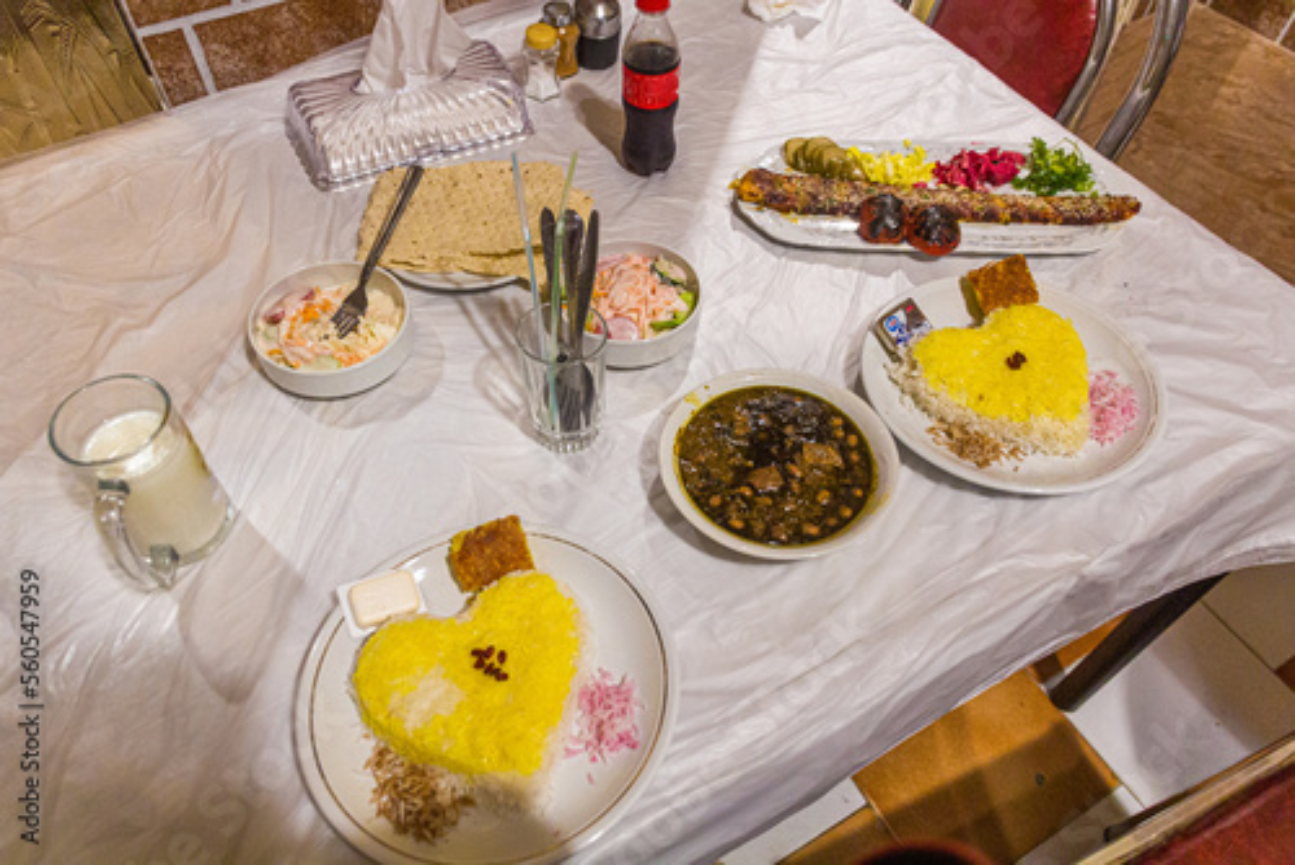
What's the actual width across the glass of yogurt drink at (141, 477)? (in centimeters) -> Best guess: 6.9 cm.
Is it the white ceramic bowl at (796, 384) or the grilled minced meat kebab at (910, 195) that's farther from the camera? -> The grilled minced meat kebab lies farther out.
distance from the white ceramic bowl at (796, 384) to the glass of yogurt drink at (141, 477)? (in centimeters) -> Somewhere around 41.6 cm.
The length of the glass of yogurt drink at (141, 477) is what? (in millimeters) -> Around 122 mm, longest side.
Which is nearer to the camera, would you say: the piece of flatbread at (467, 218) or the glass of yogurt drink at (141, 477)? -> Going with the glass of yogurt drink.
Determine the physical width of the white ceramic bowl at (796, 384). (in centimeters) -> About 15.8 cm across.
